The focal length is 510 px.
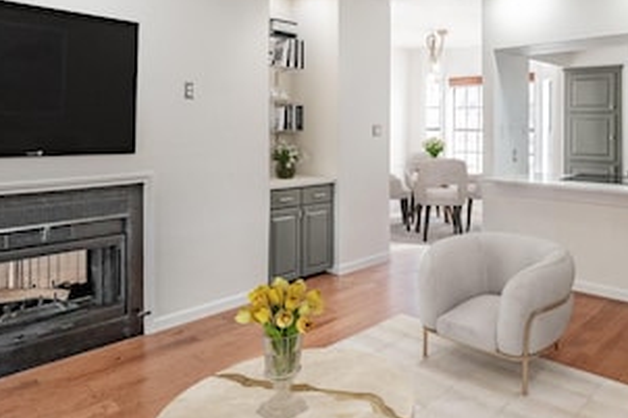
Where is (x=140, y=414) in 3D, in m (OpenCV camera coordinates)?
(-0.82, 0.99, 2.89)

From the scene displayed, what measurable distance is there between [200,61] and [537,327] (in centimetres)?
291

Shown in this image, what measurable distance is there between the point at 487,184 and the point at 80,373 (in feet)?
11.6

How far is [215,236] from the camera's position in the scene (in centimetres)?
415

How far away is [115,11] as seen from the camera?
3420 mm

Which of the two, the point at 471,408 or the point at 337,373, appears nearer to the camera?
the point at 337,373

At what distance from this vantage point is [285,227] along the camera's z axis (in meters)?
4.69

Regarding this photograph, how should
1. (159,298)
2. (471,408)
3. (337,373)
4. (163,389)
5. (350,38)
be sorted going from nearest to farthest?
(337,373)
(471,408)
(163,389)
(159,298)
(350,38)

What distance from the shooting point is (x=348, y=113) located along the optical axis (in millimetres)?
4928

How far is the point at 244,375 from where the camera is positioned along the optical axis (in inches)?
89.1

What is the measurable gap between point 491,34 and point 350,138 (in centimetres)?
172

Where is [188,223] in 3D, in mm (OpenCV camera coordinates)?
(-882, 68, 3994)

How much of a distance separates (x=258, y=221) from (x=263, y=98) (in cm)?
102

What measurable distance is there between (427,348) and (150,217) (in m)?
2.03

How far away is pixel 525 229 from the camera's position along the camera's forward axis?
181 inches

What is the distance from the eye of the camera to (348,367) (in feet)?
7.40

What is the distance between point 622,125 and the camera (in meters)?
5.35

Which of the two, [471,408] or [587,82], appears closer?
[471,408]

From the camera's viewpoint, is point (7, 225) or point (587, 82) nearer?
point (7, 225)

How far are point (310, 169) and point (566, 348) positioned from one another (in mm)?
2874

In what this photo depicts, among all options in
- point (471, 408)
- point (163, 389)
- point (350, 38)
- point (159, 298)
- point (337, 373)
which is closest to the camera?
point (337, 373)

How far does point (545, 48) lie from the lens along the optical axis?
14.4 feet

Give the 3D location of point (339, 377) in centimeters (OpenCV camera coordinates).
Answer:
(13, 65, 217)
